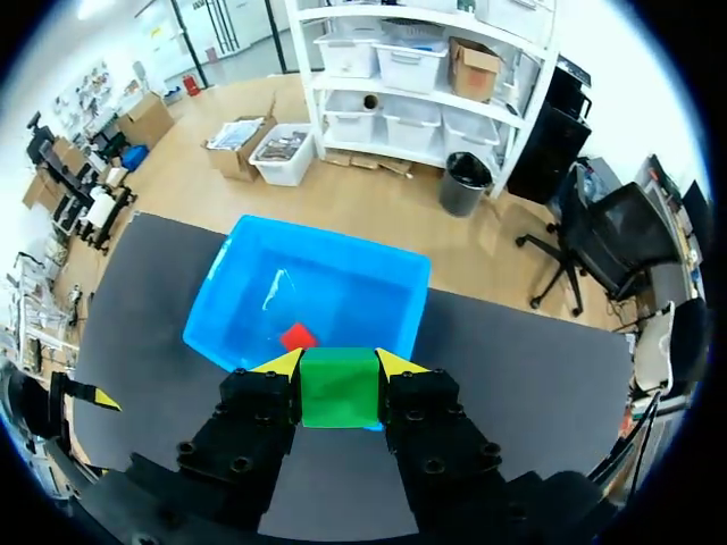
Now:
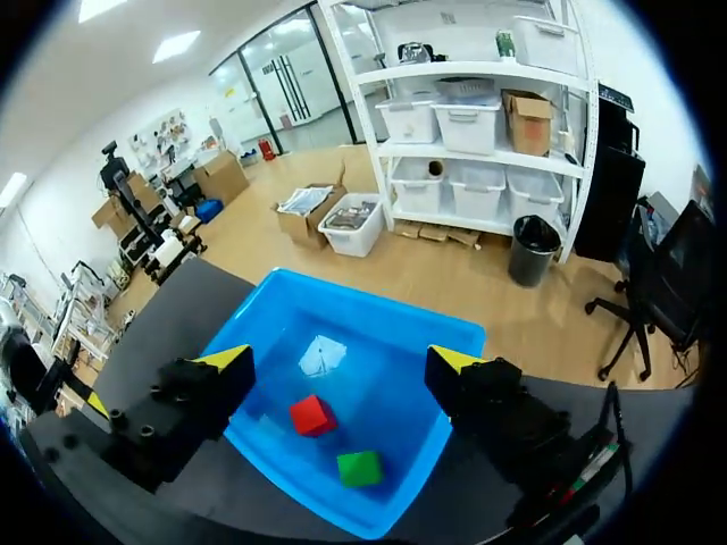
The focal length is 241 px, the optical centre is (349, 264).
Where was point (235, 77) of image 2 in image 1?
[163, 15]
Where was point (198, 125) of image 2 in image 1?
[121, 72]
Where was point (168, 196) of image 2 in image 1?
[93, 153]
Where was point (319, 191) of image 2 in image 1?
[249, 124]
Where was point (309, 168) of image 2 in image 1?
[236, 100]
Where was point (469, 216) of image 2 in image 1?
[402, 147]
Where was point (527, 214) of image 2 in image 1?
[461, 150]
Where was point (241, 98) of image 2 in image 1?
[167, 36]
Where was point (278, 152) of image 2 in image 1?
[204, 86]
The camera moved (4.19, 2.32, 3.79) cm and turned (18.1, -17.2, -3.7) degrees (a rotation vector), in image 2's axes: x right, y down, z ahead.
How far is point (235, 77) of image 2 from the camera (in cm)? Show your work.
Same point in image 1: (163, 15)
Lens distortion: too large to triangulate
Estimated depth ≈ 274.2 cm
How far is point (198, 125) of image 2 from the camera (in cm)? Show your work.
Same point in image 1: (121, 72)
Lens distortion: too large to triangulate
Estimated depth ≈ 310.5 cm
